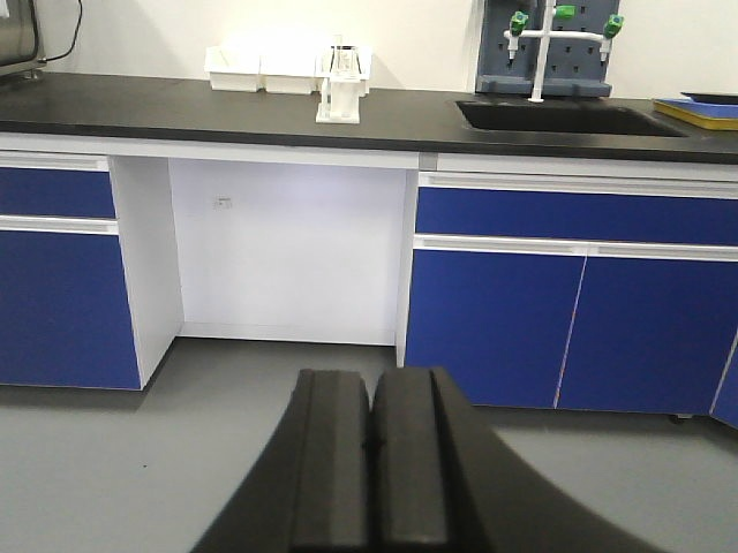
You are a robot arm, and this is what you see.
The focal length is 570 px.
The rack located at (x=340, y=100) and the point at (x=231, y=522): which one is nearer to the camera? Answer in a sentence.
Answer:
From the camera's viewpoint, the closer of the rack located at (x=340, y=100) and the point at (x=231, y=522) is the point at (x=231, y=522).
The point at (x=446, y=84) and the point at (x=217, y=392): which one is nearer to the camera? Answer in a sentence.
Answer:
From the camera's viewpoint, the closer of the point at (x=446, y=84) and the point at (x=217, y=392) is the point at (x=217, y=392).
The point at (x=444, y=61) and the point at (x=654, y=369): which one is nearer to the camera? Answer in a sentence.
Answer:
From the camera's viewpoint, the closer of the point at (x=444, y=61) and the point at (x=654, y=369) is the point at (x=654, y=369).
